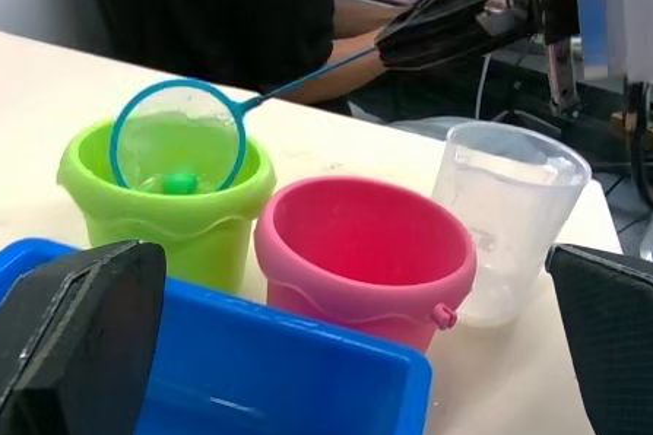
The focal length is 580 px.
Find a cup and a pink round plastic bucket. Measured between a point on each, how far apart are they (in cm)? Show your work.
Cup: at (510, 181), depth ~ 32.2 cm
Pink round plastic bucket: at (364, 254), depth ~ 34.6 cm
Difference across the image ~ 9.0 cm
Depth difference = 34.6 - 32.2 = 2.4 cm
Distance = sqrt(difference across the image**2 + depth difference**2) = sqrt(9.0**2 + 2.4**2) = 9.3 cm
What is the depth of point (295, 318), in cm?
23.7
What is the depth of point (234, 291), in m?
0.334
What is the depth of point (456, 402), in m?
0.327
